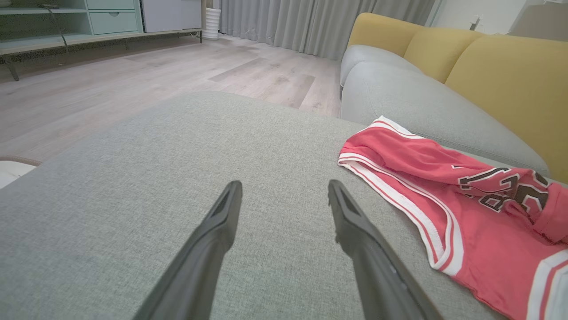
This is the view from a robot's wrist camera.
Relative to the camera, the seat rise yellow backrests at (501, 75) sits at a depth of 36 in.
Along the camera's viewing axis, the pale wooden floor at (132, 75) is 56 in out.
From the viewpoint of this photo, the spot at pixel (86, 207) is 7 in away.
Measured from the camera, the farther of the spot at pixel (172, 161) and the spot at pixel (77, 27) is the spot at pixel (77, 27).
